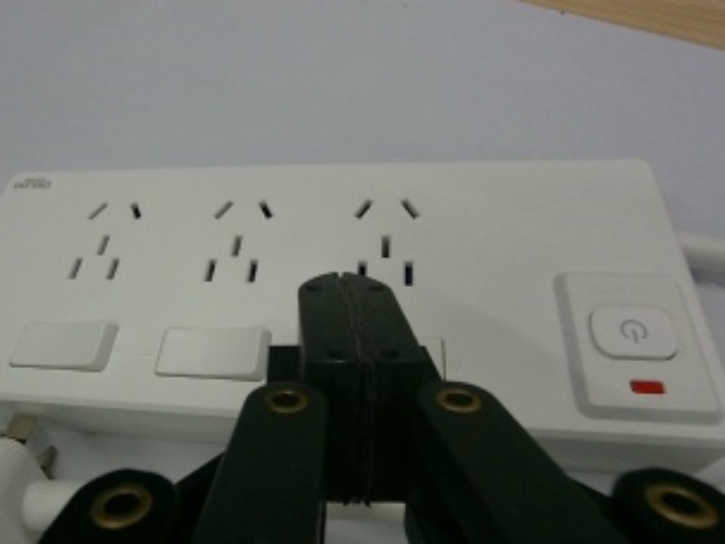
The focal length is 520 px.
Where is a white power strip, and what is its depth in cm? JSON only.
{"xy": [301, 235], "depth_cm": 15.4}
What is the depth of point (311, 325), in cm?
8.7
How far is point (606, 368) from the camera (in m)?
0.118
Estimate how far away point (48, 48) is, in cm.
28.9
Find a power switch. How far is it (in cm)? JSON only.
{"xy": [635, 340], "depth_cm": 12.0}
